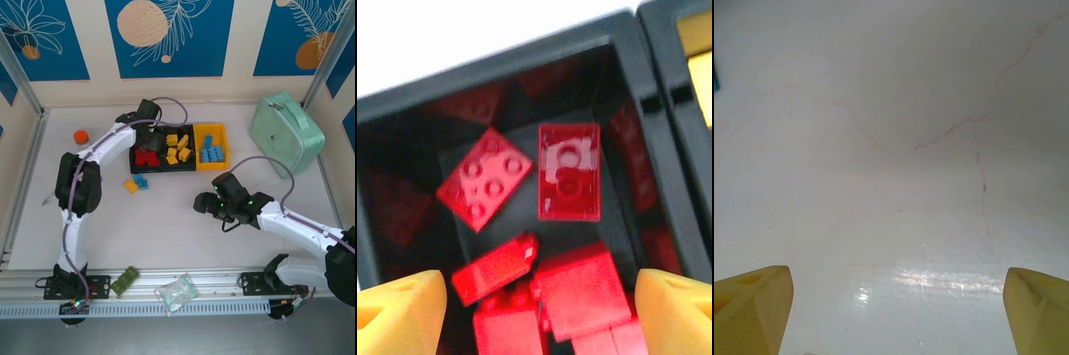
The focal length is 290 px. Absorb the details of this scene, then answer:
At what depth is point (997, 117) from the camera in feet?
0.459

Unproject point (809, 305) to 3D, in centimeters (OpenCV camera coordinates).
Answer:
(-6.3, 9.8, 22.2)

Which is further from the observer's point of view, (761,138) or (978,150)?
(761,138)

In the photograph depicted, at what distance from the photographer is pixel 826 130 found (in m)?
0.194

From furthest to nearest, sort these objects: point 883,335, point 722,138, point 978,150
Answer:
1. point 722,138
2. point 883,335
3. point 978,150

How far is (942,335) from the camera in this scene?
0.168m

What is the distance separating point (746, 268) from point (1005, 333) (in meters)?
0.217

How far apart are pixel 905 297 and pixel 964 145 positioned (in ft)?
0.325

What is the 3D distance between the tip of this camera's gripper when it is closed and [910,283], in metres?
0.087

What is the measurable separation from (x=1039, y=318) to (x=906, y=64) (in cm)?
13.5

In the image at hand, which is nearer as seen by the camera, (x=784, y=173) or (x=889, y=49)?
(x=889, y=49)

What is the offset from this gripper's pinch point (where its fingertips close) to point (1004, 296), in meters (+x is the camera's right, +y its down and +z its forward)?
(0.035, 0.005, 0.000)

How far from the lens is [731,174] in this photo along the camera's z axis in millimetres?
253

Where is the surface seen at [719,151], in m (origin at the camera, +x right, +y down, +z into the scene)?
(-0.154, -0.023, 0.259)

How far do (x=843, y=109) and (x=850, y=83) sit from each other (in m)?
0.017

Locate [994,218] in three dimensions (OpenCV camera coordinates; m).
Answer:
(0.052, 0.020, 0.146)

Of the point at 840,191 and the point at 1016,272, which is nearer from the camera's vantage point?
the point at 1016,272

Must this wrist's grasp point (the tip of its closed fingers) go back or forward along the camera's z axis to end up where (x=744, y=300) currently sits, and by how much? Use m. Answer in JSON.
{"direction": "back", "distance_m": 0.025}

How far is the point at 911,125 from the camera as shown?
0.535ft

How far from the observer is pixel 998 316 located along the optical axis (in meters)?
0.150

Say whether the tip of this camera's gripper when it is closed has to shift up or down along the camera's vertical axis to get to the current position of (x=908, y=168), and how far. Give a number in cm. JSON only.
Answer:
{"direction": "up", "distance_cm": 3.9}

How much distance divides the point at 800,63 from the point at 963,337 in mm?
201

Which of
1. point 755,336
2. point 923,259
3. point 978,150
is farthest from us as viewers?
point 923,259

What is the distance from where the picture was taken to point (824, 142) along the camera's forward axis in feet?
0.644

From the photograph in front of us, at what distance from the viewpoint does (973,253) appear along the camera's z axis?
15.4 cm

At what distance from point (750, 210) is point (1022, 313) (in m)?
0.226

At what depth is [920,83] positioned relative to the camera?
158mm
